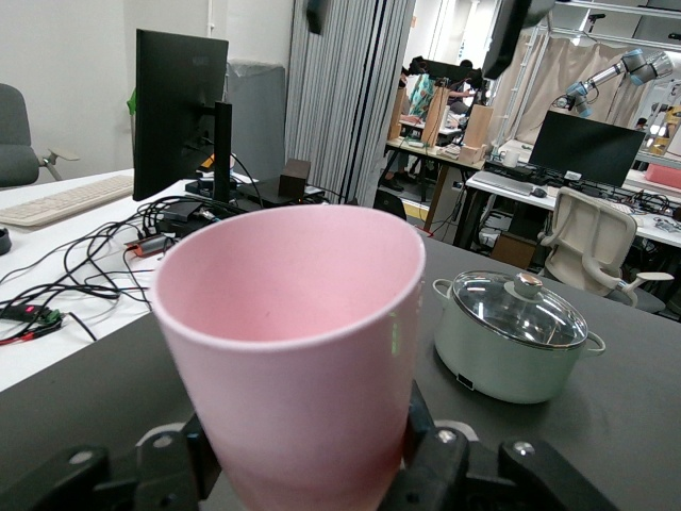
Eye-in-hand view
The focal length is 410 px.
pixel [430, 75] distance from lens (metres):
2.65
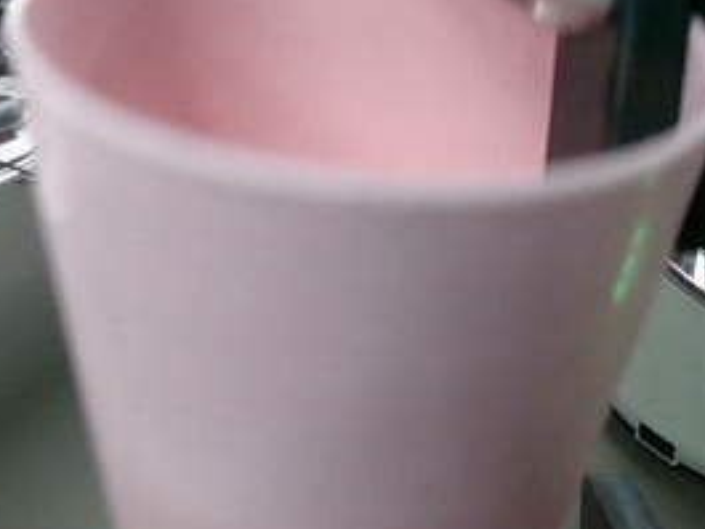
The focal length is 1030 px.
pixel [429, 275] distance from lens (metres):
0.10
